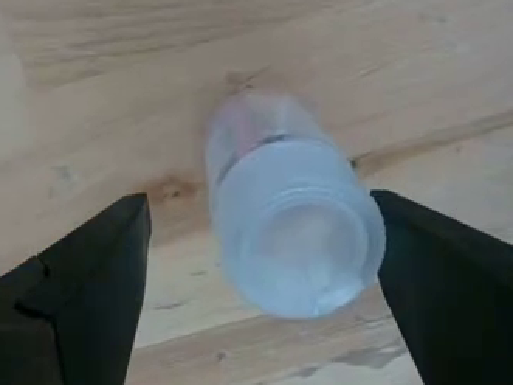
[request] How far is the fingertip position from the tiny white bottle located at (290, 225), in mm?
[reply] Around 21 mm.
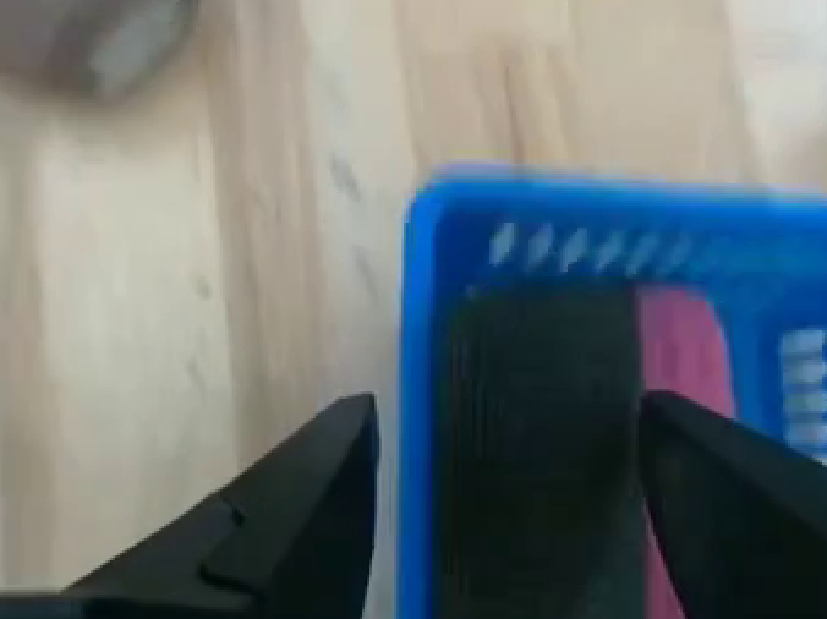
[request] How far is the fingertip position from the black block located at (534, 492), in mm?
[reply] Around 17 mm.
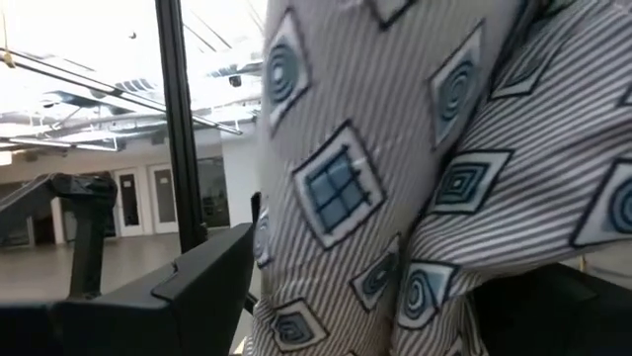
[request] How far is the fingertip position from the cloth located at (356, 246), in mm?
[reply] Around 41 mm.
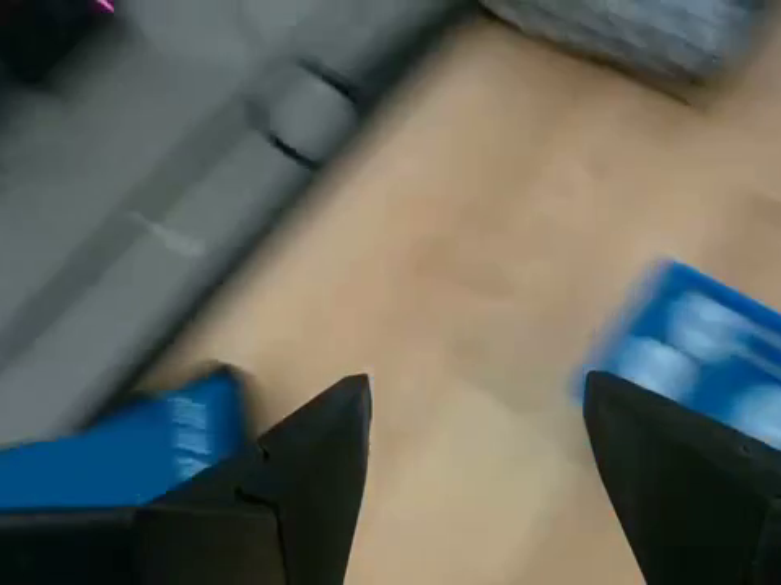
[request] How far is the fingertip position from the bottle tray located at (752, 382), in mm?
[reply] Around 277 mm.
